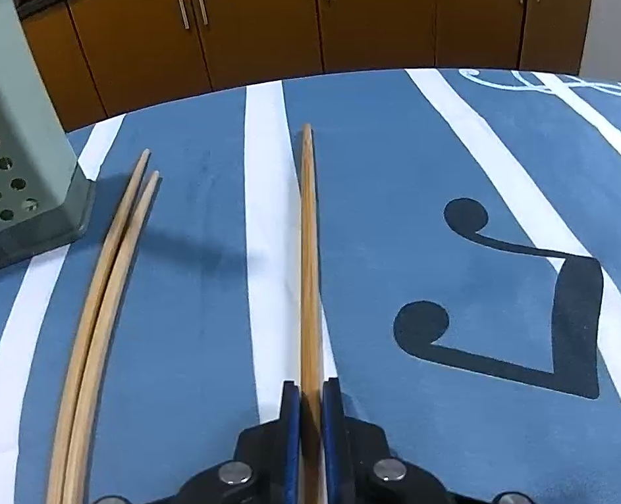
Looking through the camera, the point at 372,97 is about 28.0 cm away.
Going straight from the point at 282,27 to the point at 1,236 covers 122.0 cm.
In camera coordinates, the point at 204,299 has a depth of 16.2 cm.
